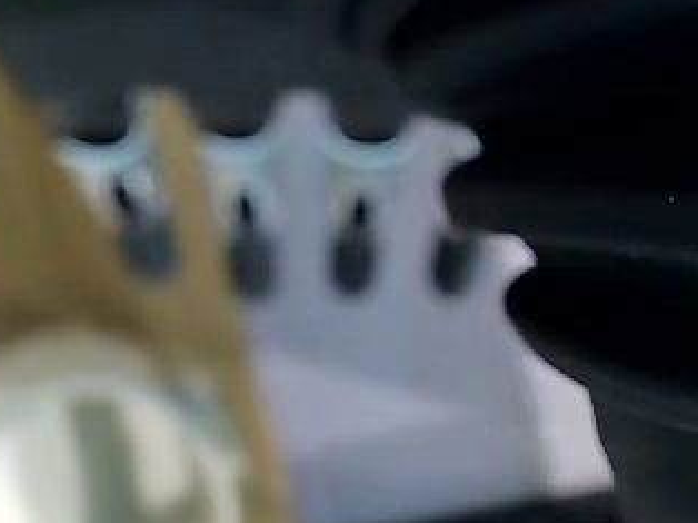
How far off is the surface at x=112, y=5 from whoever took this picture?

Around 89 millimeters.

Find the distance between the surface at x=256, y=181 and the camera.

About 156 millimeters from the camera.

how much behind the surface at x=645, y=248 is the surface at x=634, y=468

I'd say 23 millimeters.

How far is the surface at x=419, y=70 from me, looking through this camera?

Approximately 79 millimeters.

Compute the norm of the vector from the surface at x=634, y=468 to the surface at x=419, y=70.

Just about 58 millimeters.

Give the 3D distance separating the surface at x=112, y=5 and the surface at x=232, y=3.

roughly 15 millimeters

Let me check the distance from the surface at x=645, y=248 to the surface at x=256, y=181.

That's roughly 101 millimeters.

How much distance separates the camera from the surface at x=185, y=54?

I'd say 95 millimeters.

